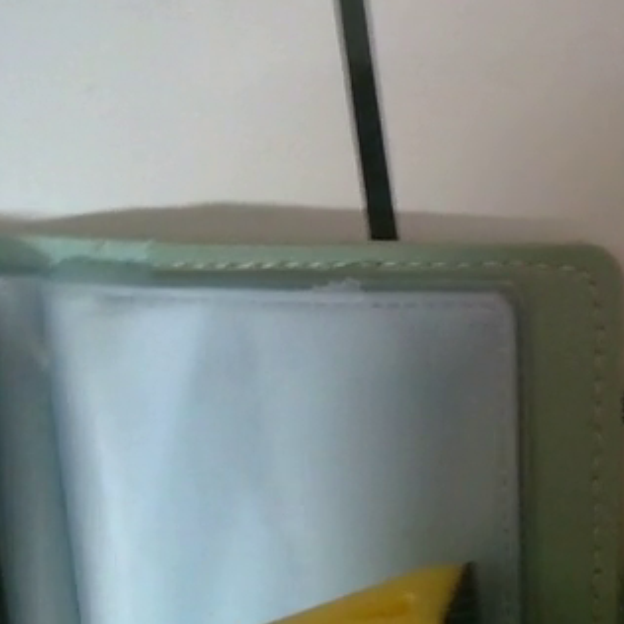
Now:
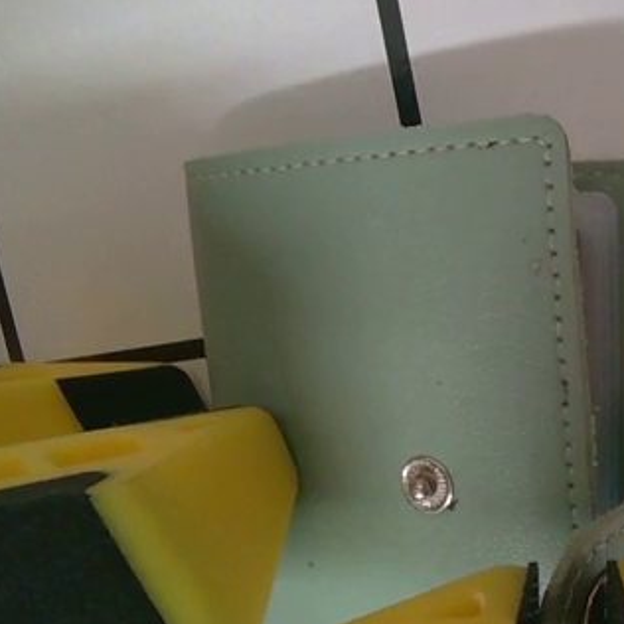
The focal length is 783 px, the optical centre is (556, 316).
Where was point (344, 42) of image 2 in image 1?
[286, 40]
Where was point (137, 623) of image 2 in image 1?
on the gripper
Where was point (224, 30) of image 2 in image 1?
[117, 10]
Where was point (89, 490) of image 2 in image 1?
on the gripper
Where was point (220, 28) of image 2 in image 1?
[112, 7]
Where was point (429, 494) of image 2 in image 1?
out of view
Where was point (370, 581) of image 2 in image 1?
out of view
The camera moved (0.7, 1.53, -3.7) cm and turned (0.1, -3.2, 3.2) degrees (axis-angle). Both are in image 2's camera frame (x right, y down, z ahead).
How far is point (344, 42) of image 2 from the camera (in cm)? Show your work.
Match in image 1: (286, 40)
Lens distortion: small
Corrected for the turn = (286, 40) rotated by (-0.1, 3.2, -3.2) degrees = (320, 60)
Shift in x = 320 - 344 = -24 px
Pixels from centre = 320 - 556 = -236 px
Depth = (focal length * move right - pixels from centre * move ahead) / shift = (783 * 0.7 - (-236) * (-3.7)) / (-24) = (548.1 - 873.2) / (-24) = -325.1 / (-24) = 13.5 cm
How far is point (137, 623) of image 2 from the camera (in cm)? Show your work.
Match in image 1: it moves with the camera, so can't triangulate
Depth: about 8.9 cm
